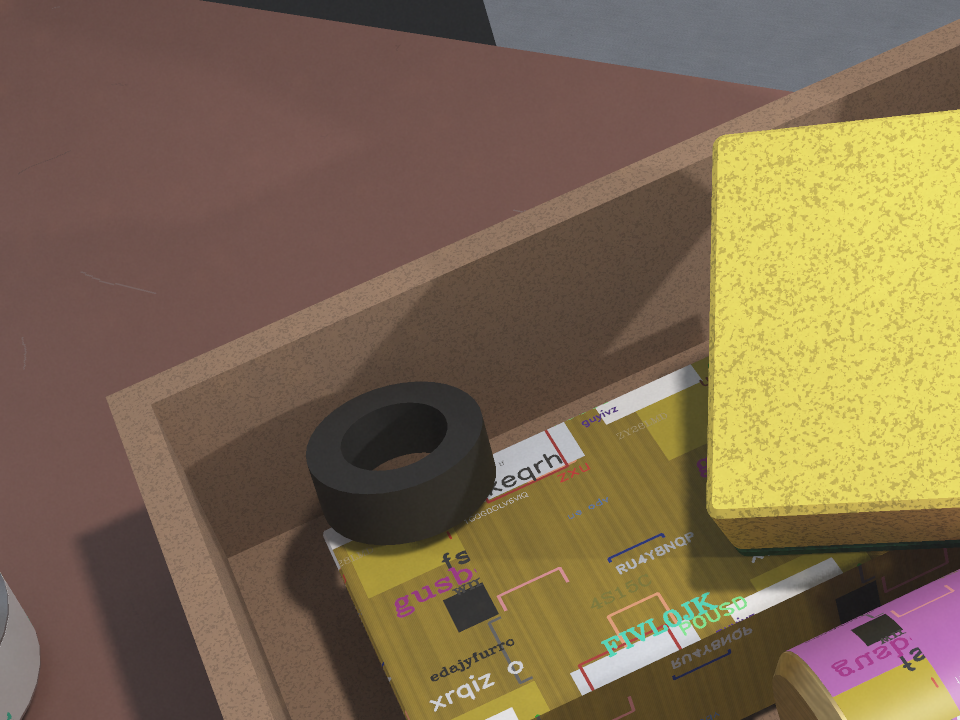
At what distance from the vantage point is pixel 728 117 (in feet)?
2.592

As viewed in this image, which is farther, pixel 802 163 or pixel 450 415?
pixel 450 415

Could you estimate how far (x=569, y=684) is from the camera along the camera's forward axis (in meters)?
0.567

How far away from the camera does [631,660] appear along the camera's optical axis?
568 mm

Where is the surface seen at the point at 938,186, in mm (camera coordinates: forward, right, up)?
(565, 121, 46)

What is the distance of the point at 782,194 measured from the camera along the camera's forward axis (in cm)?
58.0

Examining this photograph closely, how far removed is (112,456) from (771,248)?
0.887ft

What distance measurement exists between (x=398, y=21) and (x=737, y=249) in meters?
1.553

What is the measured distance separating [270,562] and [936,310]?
238 millimetres

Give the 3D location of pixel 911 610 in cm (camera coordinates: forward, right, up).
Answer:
(52.1, 10.5, -6.1)

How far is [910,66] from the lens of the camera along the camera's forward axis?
66.6 cm

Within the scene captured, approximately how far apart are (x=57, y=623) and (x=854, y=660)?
0.287 m

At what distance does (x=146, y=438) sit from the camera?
0.629 m

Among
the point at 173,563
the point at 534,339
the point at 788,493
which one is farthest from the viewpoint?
the point at 534,339

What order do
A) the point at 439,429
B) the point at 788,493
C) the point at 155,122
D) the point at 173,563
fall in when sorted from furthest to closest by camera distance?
the point at 155,122 → the point at 439,429 → the point at 173,563 → the point at 788,493

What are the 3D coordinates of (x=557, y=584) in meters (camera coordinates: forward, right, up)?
(0.594, 0.021, -0.062)

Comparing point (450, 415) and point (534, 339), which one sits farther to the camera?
point (534, 339)

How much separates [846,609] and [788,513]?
0.048 m

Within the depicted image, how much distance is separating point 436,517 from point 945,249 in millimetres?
161

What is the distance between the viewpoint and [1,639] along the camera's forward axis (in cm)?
64.8

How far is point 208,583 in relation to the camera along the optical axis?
58.2cm

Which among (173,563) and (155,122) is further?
(155,122)

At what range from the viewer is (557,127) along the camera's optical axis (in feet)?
2.659
